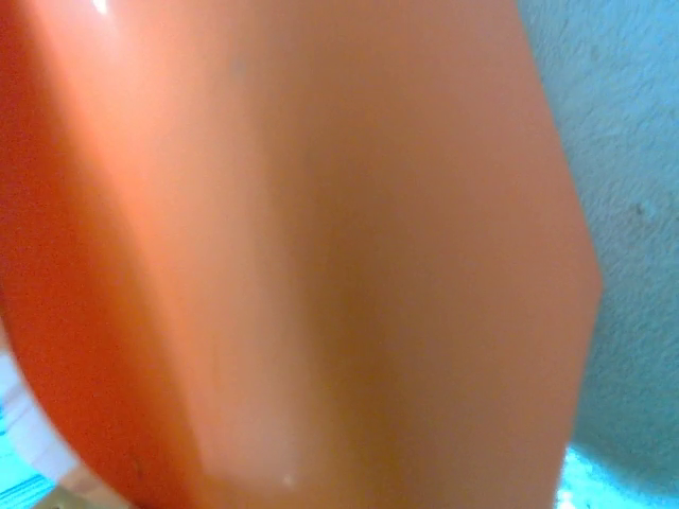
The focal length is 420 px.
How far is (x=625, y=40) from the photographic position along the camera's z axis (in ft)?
0.220

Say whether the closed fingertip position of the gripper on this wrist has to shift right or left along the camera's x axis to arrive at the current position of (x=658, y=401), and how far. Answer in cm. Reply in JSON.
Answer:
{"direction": "right", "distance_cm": 5.6}

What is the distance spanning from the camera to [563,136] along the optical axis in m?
0.076

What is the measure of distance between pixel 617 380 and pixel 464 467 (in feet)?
0.126

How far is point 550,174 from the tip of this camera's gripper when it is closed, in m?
0.064

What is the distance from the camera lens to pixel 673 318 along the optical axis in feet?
0.229

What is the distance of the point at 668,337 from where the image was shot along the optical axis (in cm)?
7.1

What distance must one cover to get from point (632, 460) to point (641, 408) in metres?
0.011

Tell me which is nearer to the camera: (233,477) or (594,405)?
(233,477)

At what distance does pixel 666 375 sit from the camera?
0.072m

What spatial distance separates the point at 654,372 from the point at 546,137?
46mm

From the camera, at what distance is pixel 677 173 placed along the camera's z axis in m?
0.066

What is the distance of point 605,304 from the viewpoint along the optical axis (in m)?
0.076

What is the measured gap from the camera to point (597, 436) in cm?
8.1

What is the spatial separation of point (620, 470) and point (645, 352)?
2.5cm

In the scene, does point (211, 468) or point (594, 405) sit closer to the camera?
point (211, 468)

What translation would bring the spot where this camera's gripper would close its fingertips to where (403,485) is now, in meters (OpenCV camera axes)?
(0.009, -0.001, -0.035)

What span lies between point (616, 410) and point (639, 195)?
41mm

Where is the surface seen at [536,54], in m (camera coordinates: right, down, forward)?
(0.037, -0.036, 0.076)

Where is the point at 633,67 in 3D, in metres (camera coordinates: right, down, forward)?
(0.048, -0.030, 0.067)

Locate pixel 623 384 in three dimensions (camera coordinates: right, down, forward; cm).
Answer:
(5.3, 2.5, 7.7)

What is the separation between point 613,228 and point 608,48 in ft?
0.099

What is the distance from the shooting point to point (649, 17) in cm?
6.5
